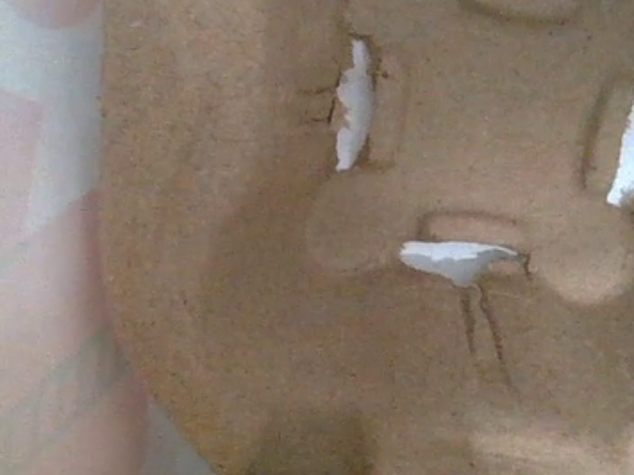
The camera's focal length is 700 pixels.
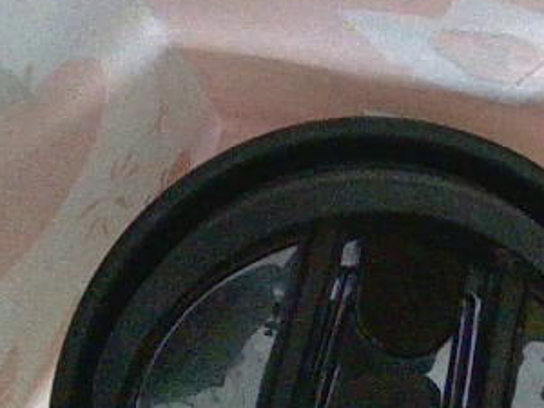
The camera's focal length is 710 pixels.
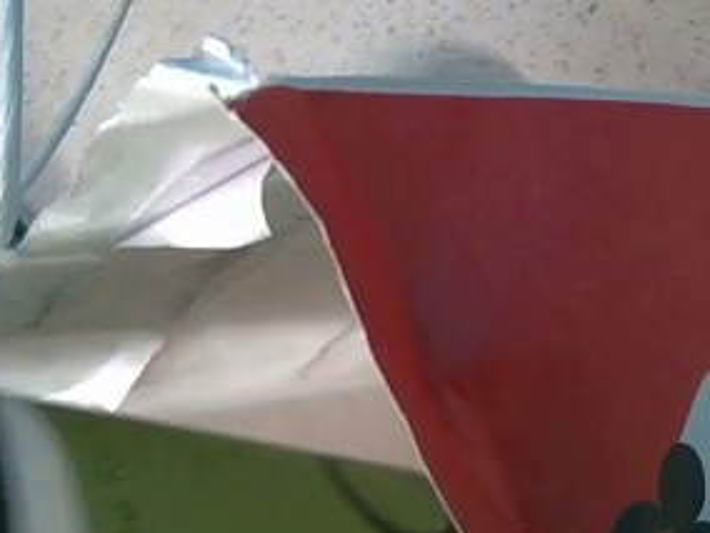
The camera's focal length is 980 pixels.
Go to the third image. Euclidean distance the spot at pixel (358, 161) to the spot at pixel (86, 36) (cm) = 56.4
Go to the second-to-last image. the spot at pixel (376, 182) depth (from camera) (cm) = 8.2
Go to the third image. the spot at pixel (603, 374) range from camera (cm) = 10.7
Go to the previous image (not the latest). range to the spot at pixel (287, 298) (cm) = 8.5
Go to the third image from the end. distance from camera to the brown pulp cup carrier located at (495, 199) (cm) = 11.8
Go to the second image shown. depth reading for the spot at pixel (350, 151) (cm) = 8.9
